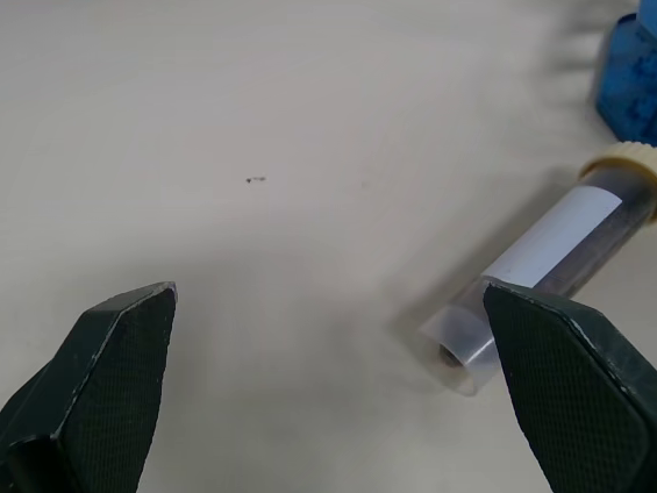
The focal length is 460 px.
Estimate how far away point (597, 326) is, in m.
0.07
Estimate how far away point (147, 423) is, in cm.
8.2
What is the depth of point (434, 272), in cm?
18.6
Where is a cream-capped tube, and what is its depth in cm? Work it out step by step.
Location: (562, 250)
Edges: (522, 236), (575, 291)
Apparent span = √((575 - 522)² + (291 - 236)²) = 76 px
Physical span ≈ 2.6 cm
Distance from the camera = focal length × physical span / apparent span = 460 × 2.6 / 76 = 15.7 cm
